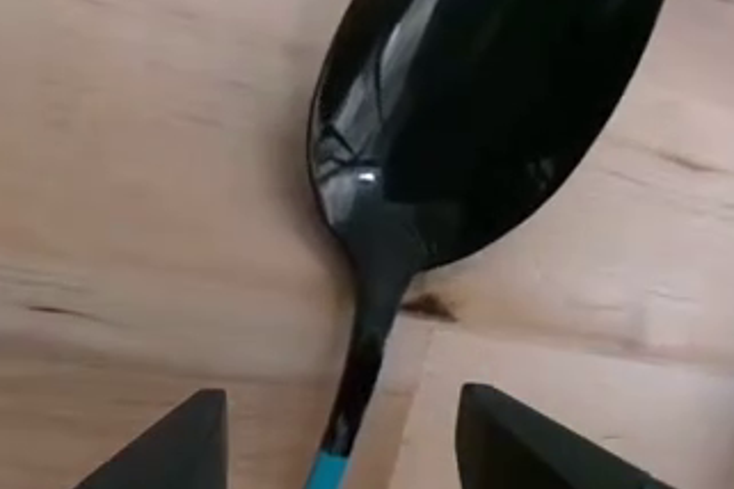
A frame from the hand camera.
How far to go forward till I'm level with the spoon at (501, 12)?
0.3 in forward.
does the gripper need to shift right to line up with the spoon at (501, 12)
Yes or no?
yes
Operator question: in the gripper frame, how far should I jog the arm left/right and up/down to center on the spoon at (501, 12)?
0.8 in right / 2.2 in up.
